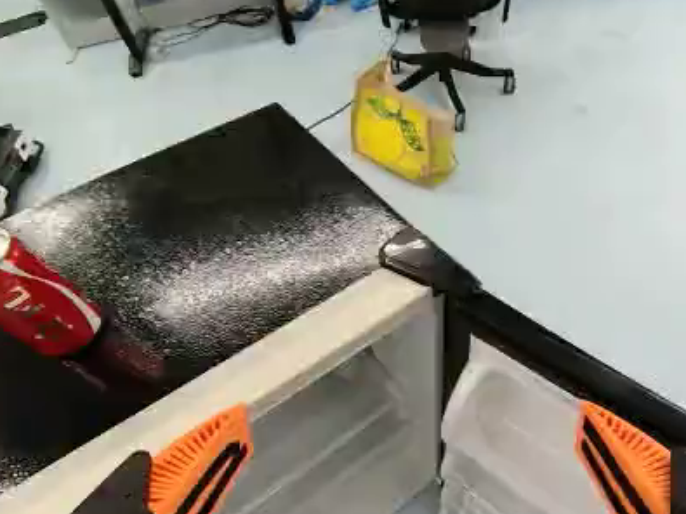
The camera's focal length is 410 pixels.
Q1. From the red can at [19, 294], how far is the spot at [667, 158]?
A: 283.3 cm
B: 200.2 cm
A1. B

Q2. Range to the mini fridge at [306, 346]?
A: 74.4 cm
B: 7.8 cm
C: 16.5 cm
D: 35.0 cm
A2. D

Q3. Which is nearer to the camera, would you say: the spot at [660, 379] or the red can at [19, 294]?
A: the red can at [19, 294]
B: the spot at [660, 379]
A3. A

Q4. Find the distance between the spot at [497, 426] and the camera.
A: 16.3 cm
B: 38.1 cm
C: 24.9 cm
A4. B

